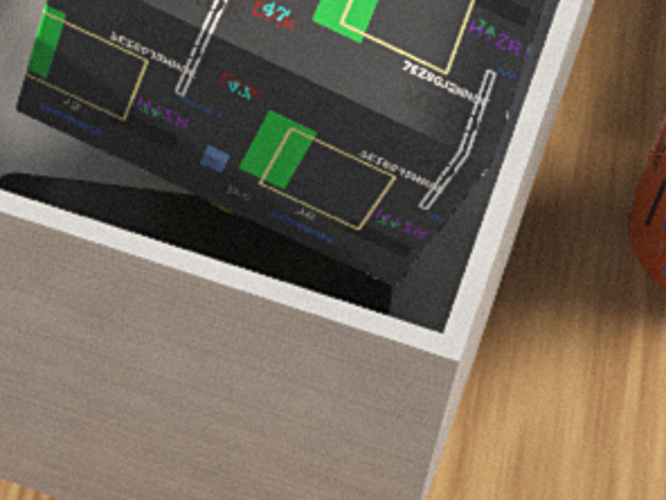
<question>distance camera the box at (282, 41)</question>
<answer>about 44.1 centimeters</answer>
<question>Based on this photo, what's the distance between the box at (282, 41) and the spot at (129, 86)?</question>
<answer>about 4.9 centimeters</answer>
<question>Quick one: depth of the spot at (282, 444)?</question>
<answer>about 44.1 centimeters</answer>
